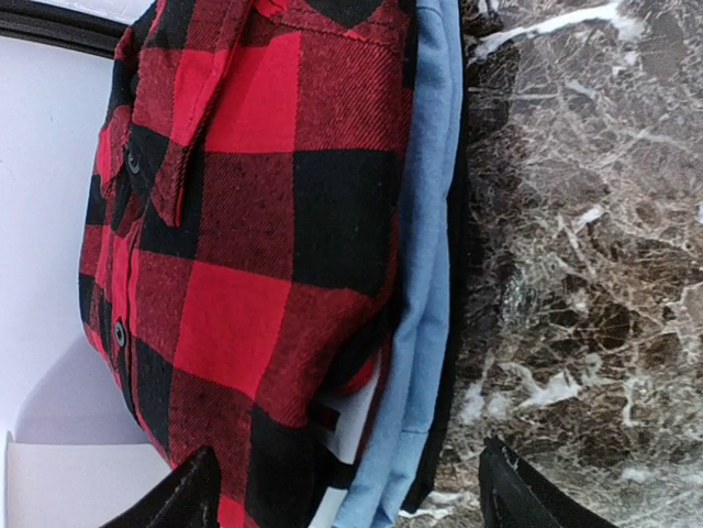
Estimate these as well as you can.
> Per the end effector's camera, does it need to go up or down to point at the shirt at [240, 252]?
up
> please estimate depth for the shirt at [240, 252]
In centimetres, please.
roughly 10.9 centimeters
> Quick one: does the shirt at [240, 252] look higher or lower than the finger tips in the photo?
higher
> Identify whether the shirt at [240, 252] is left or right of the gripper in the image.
left
